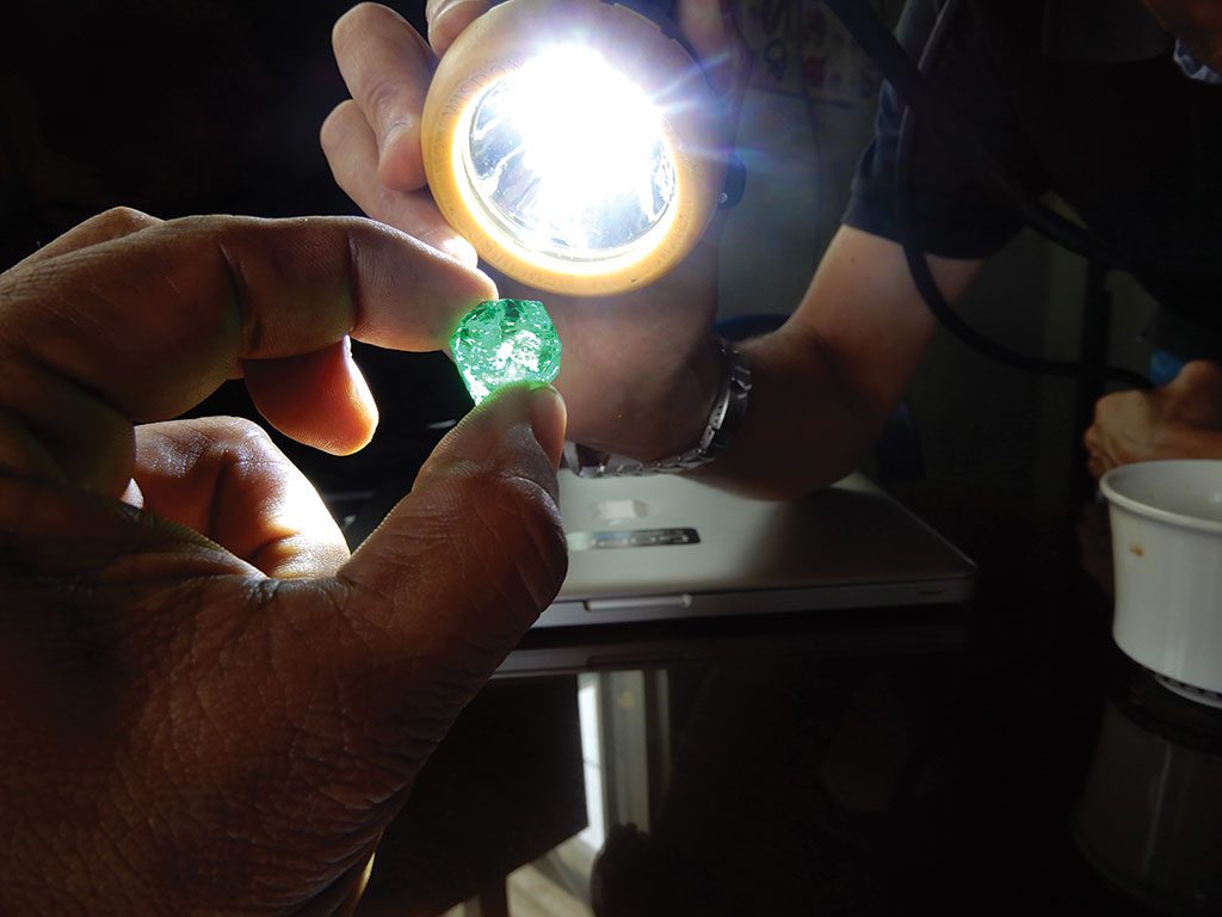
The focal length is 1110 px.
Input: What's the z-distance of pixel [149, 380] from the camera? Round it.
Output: Around 28 centimeters
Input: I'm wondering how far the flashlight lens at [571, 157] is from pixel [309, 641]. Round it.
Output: Around 18 centimeters
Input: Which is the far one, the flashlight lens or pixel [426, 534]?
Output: The flashlight lens
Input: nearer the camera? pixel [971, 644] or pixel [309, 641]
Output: Pixel [309, 641]
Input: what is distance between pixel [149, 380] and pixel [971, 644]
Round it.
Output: Around 33 centimeters
